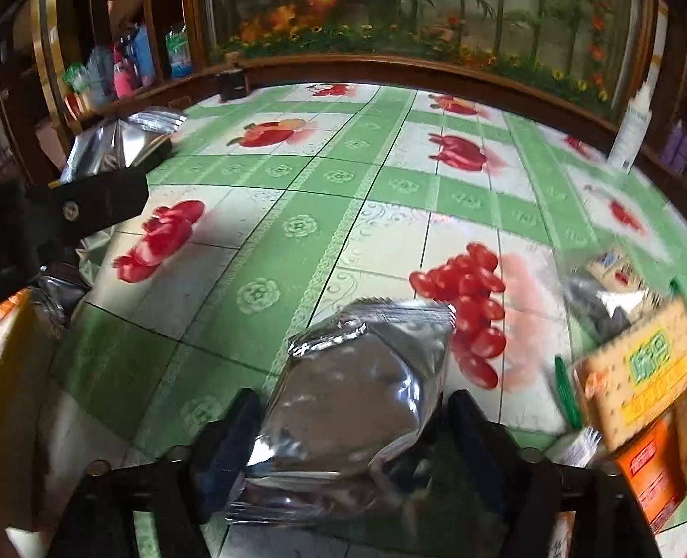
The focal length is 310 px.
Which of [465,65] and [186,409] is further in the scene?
[465,65]

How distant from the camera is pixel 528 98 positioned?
0.816 metres

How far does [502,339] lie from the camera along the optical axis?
13.5cm

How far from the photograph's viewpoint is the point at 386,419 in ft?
0.279

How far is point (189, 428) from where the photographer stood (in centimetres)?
10.8

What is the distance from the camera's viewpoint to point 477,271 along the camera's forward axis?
164 millimetres

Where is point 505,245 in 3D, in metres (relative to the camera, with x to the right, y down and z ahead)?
(0.106, -0.024, 0.181)

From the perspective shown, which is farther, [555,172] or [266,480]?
[555,172]

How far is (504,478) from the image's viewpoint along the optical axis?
56mm

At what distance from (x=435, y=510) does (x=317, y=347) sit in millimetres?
78

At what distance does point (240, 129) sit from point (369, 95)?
0.207 m

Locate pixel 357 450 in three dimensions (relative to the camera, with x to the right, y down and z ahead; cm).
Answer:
(0.4, 5.1, 8.1)

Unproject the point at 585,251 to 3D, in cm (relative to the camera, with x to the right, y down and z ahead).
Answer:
(18.7, -2.7, 18.2)

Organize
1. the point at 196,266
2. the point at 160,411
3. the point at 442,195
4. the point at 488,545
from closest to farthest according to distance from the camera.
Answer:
1. the point at 488,545
2. the point at 160,411
3. the point at 196,266
4. the point at 442,195

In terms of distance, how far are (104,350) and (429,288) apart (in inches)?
7.44

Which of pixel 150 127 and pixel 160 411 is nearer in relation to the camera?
pixel 150 127

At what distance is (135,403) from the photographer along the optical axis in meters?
0.114

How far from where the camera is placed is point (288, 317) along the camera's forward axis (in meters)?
0.146

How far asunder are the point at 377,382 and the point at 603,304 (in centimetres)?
13.8

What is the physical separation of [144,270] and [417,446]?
0.625 ft

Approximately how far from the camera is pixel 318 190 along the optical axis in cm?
22.1

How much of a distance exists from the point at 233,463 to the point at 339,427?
0.115 feet

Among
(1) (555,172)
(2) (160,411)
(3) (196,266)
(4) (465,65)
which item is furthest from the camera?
(4) (465,65)
